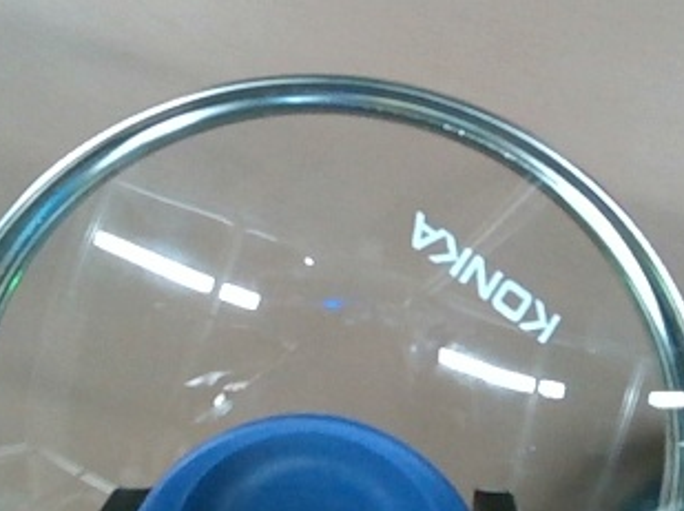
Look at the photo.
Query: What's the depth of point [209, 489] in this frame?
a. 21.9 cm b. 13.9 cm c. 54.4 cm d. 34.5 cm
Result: b. 13.9 cm
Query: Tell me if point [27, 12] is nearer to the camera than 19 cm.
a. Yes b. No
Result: b. No
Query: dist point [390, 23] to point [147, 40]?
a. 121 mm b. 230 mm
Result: a. 121 mm
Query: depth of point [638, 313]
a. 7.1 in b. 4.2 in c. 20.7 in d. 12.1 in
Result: a. 7.1 in
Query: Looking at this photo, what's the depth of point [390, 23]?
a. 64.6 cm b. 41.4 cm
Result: b. 41.4 cm
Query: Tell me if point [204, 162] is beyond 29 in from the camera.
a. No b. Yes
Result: a. No
